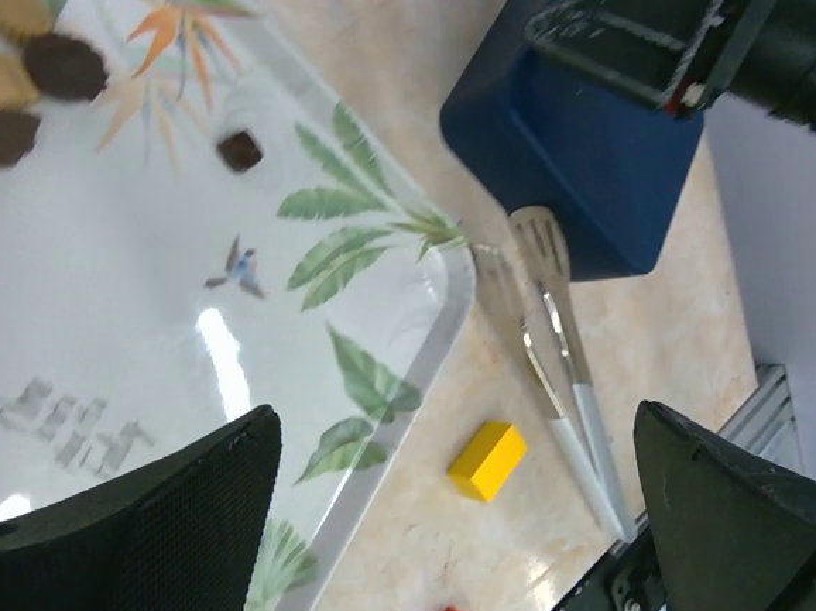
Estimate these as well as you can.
distance camera to the chocolate located at (62, 62) (cm) = 24.7
fingertip-to-leaf-print tray located at (158, 292) lateral offset (cm; use signs: + is left) = 14.1
the chocolate located at (62, 62) lateral offset relative to the gripper (cm; positive means left) = 16.2
